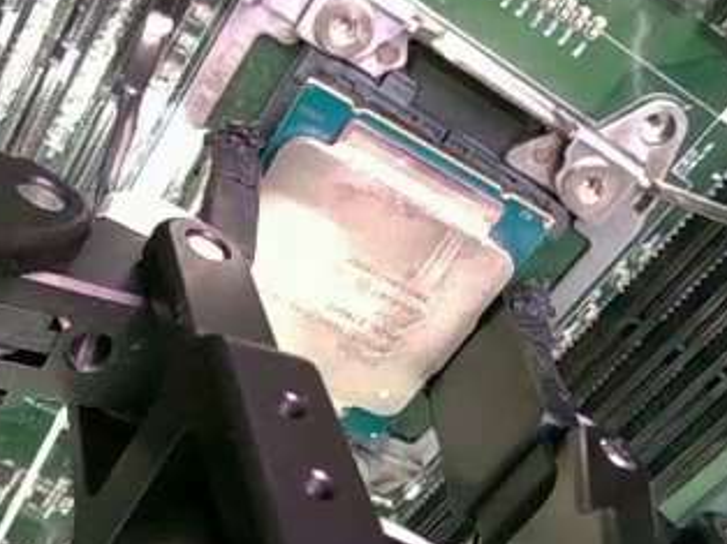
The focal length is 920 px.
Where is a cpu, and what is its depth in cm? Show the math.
Pixel: (366, 265)
Edge pixels: (259, 182), (468, 332)
Apparent size = sqrt((468 - 259)^2 + (332 - 182)^2) = 257 px
True size: about 4.3 cm
Depth = focal length * true size / apparent size = 920 * 4.3 / 257 = 15.4 cm
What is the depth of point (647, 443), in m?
0.176
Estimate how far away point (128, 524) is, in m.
0.094
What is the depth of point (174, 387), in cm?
9.4
